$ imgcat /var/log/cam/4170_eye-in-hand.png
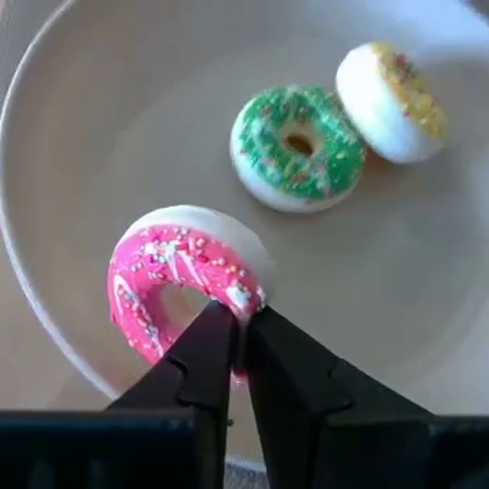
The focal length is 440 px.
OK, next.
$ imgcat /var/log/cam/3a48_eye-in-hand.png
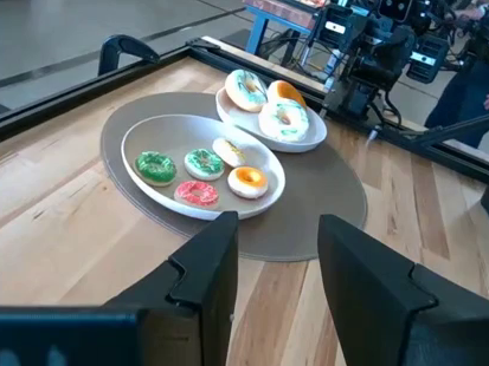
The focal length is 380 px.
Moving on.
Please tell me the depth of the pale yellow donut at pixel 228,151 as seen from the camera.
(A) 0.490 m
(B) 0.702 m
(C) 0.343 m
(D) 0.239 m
A
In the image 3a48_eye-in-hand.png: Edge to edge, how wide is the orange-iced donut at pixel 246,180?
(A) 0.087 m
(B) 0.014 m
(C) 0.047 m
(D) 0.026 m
C
